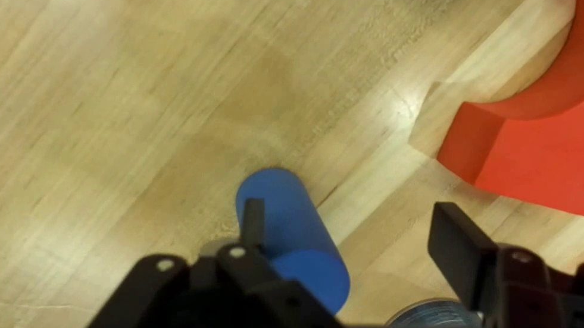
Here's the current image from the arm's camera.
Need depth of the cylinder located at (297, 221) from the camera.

Roughly 16.9 centimeters.

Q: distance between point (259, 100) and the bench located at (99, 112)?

~7.5 centimeters

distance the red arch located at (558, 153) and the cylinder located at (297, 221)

Close to 12.7 centimeters.

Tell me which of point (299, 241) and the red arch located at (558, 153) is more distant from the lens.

It would be the red arch located at (558, 153).

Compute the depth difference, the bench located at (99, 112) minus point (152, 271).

The bench located at (99, 112) is 9.4 centimeters farther back.

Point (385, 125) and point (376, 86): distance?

2.1 centimeters

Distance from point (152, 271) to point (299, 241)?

Looks like 6.2 centimeters.

